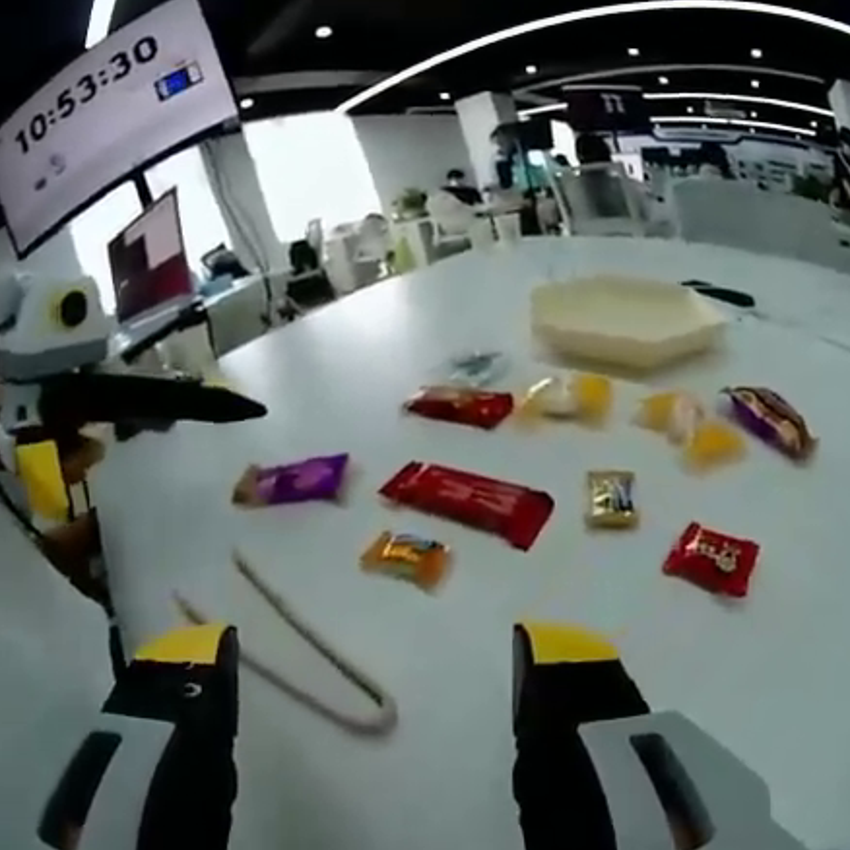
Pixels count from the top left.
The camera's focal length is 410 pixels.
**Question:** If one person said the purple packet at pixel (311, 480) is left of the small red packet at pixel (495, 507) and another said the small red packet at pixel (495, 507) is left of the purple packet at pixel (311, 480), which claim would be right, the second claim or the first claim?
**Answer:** the first claim

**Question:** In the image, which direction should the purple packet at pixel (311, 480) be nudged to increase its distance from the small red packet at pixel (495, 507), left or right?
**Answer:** left

